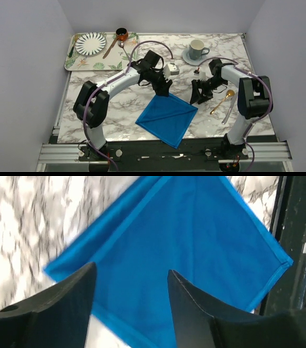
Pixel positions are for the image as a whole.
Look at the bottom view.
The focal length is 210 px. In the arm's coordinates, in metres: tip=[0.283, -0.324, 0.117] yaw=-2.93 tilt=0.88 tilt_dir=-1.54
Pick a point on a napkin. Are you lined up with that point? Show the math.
Napkin: pixel (195, 241)
Going straight down, the gripper lands at: (116, 263)
Gap right in the image ≈ 0.103 m
Gap up in the image ≈ 0.027 m
Image right, in the arm's axes = (cos(yaw), sin(yaw)) = (cos(-2.93), sin(-2.93)) = (-0.978, -0.210)
Image up, in the arm's axes = (-sin(yaw), cos(yaw)) = (0.210, -0.978)
Move = gap right × image right + gap up × image up = 0.103 × (-0.978, -0.210) + 0.027 × (0.210, -0.978) = (-0.095, -0.048) m
Goal = tip + move = (0.283, -0.324) + (-0.095, -0.048) = (0.188, -0.372) m
Length of the move = √((-0.095)² + (-0.048)²) = 0.106 m
Lined up (within 0.02 m)? 0.106 ≥ 0.02, so no
